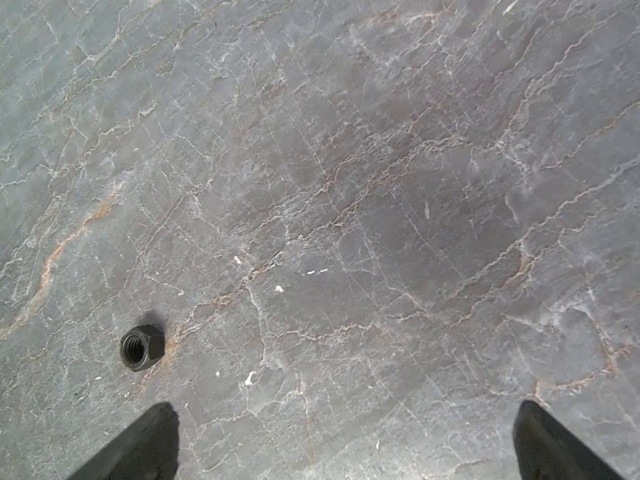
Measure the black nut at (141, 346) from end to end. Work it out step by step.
Actual size ≈ 2.4 cm
Endpoints: (127, 332), (156, 361)
Size in pixels = √((156 − 127)² + (361 − 332)²) = 41 px
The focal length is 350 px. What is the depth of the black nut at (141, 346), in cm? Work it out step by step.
Distance = focal length × actual size / size in pixels = 350 × 2.4 / 41 = 20.5 cm
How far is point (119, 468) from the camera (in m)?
0.072
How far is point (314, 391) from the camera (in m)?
0.176
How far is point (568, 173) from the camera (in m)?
0.154
